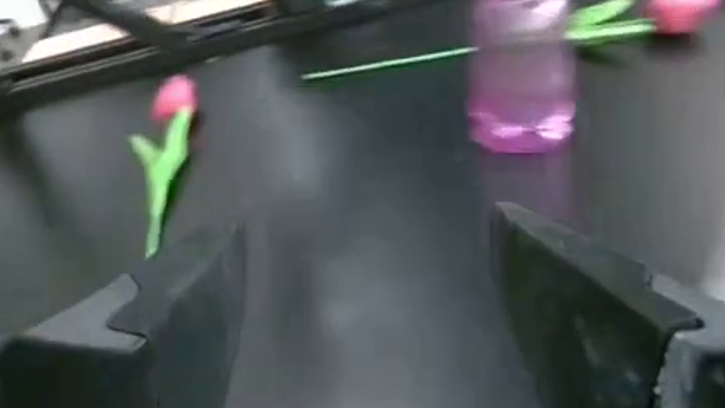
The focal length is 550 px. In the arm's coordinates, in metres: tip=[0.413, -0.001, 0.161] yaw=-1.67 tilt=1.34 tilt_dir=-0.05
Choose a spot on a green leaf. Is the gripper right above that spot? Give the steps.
Green leaf: at (591, 15)
Going straight down, the gripper lands: below the picture
Gap right in the picture ≈ 0.185 m
Gap up in the picture ≈ 0.354 m
Picture right, in the arm's axes = (cos(yaw), sin(yaw)) = (cos(-1.67), sin(-1.67)) = (-0.099, -0.995)
Picture up, in the arm's axes = (-sin(yaw), cos(yaw)) = (0.995, -0.099)
Move = gap right × picture right + gap up × picture up = 0.185 × (-0.099, -0.995) + 0.354 × (0.995, -0.099) = (0.334, -0.219) m
Target = tip + move = (0.413, -0.001) + (0.334, -0.219) = (0.747, -0.220) m
Length of the move = √(0.334² + (-0.219)²) = 0.399 m
Lined up (within 0.02 m)? 0.399 ≥ 0.02, so no
